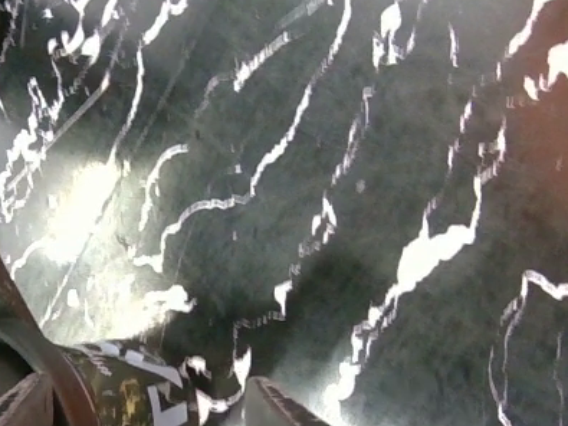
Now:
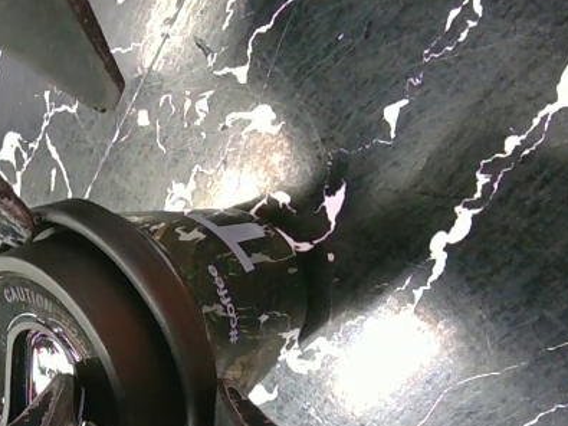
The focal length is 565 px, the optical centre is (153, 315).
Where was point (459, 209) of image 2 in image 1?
[342, 370]
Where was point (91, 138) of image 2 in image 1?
hidden
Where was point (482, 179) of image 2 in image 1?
[356, 346]
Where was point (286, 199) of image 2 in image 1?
[202, 366]
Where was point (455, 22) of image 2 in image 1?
[318, 229]
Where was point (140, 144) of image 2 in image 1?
[70, 321]
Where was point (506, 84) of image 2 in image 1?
[361, 273]
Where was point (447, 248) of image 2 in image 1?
[339, 404]
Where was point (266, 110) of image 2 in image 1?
[179, 290]
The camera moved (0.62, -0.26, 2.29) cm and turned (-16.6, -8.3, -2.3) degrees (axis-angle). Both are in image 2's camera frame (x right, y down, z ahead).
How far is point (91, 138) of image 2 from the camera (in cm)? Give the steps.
Same point in image 1: hidden, so can't triangulate
Depth ~ 26.1 cm
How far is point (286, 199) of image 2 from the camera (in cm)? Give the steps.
Same point in image 1: (202, 366)
Lens distortion: small
Without the rotation = (202, 366) rotated by (16.6, 8.3, 2.3) degrees = (289, 203)
Parallax in y = 203 - 199 = 4 px, too small to triangulate
Depth ~ 20.8 cm
